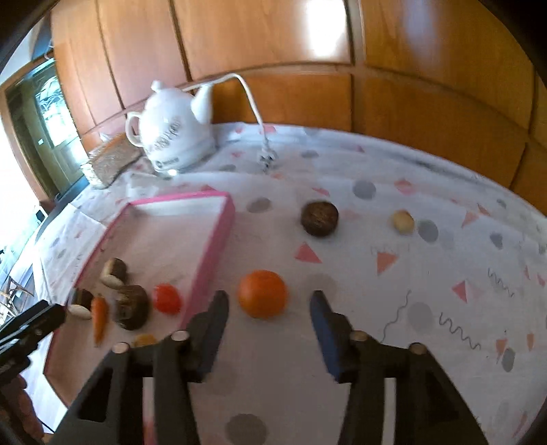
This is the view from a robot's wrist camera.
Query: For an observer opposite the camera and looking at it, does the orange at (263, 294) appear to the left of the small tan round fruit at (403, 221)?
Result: no
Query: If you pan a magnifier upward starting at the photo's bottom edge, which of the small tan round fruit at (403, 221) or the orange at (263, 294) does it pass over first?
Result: the orange
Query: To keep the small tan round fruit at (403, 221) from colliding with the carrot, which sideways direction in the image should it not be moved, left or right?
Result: left
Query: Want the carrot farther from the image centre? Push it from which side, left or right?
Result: right
